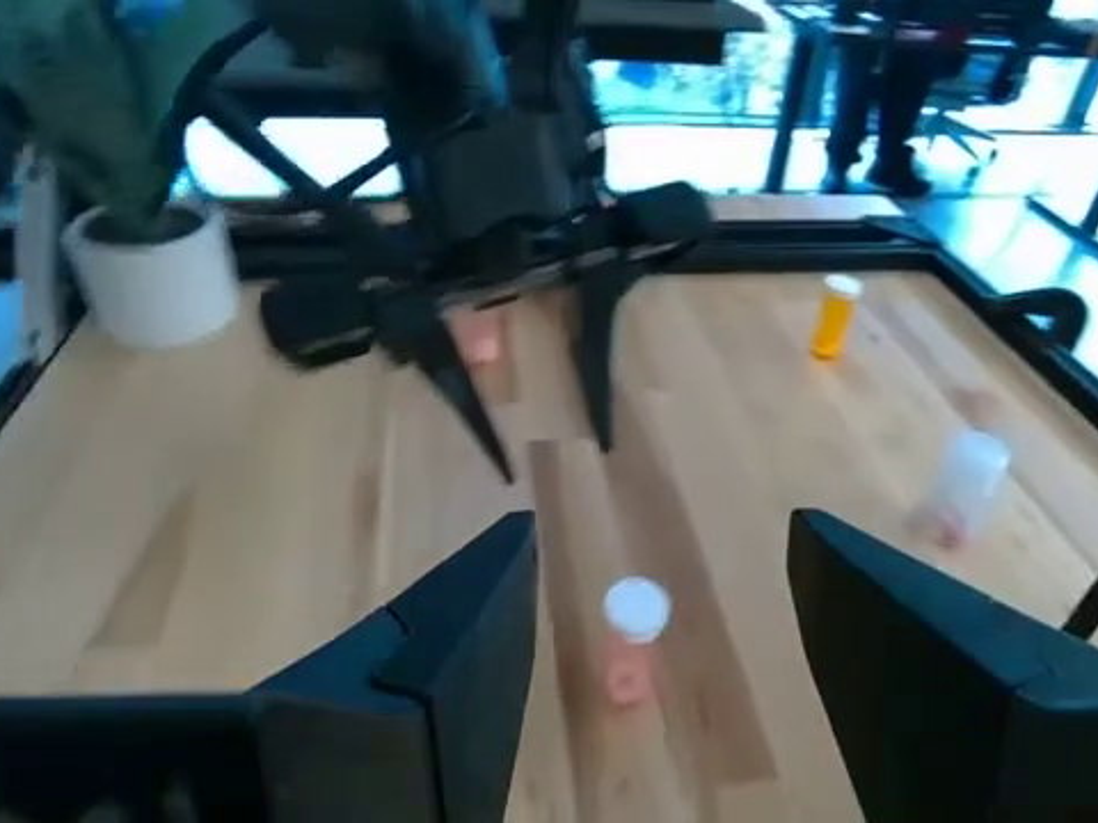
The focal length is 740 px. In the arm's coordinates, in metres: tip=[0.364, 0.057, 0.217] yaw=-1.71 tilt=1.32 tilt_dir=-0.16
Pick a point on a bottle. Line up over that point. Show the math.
Bottle: at (632, 636)
Where the gripper would land: below the image
Offset right in the image ≈ 0.010 m
Offset up in the image ≈ 0.109 m
Image right, in the arm's axes = (cos(yaw), sin(yaw)) = (cos(-1.71), sin(-1.71)) = (-0.139, -0.990)
Image up, in the arm's axes = (-sin(yaw), cos(yaw)) = (0.990, -0.139)
Move = offset right * image right + offset up * image up = 0.010 * (-0.139, -0.990) + 0.109 * (0.990, -0.139) = (0.107, -0.025) m
Target = tip + move = (0.364, 0.057) + (0.107, -0.025) = (0.471, 0.032) m
Length of the move = sqrt(0.107^2 + (-0.025)^2) = 0.110 m
Lined up to begin with (within 0.02 m)? 0.110 >= 0.02, so no
